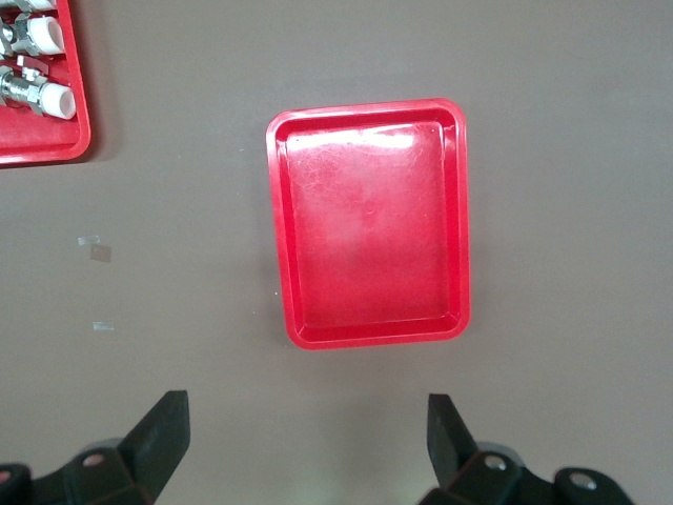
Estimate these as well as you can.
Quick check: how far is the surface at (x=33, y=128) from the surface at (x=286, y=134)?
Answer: Looks like 35 cm.
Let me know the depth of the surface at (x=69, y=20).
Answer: About 51 cm from the camera.
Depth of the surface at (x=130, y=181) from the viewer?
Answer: Somewhere near 57 cm.
